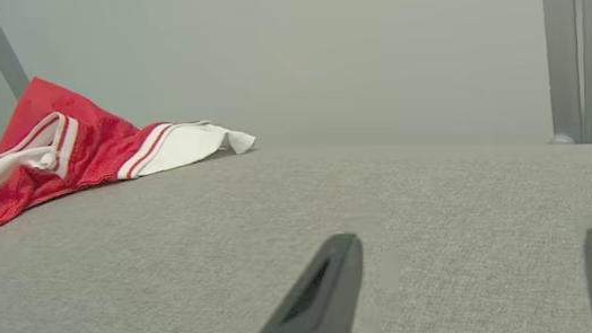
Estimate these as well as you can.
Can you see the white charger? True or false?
False.
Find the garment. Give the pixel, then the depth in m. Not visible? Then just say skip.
(59, 161), 0.582 meters
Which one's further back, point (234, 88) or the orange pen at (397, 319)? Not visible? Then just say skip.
skip
